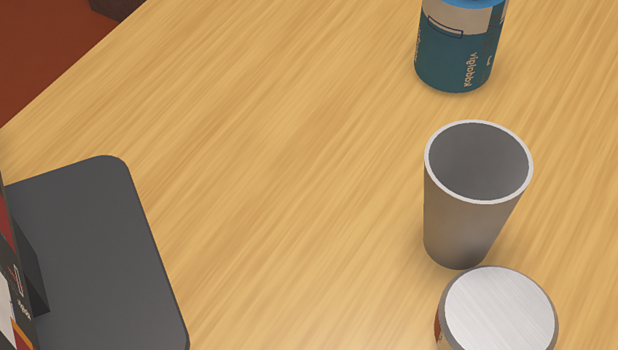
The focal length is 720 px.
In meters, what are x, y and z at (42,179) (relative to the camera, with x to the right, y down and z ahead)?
(-0.231, 0.003, 0.621)

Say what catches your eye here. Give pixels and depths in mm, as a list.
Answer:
- cup [474, 175]: 561 mm

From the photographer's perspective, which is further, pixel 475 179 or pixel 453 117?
pixel 453 117

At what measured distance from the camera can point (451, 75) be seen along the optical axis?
663 millimetres

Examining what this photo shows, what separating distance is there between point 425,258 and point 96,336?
262 millimetres

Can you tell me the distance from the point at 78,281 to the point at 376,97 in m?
0.317

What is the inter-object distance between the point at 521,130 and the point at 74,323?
41.9cm

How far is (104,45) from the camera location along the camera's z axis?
2.417 ft

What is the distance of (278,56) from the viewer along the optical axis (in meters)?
0.723

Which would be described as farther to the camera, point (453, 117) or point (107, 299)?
point (453, 117)

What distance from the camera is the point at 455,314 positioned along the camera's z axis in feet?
1.675

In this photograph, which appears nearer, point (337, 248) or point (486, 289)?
point (486, 289)

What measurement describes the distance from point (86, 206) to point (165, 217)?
0.066 m

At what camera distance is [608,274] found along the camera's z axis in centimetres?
56.7

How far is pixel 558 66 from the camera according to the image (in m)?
0.708

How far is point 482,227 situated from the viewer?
508 millimetres

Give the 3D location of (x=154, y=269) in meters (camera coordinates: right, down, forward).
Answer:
(-0.122, 0.074, 0.565)

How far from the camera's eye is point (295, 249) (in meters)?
0.586
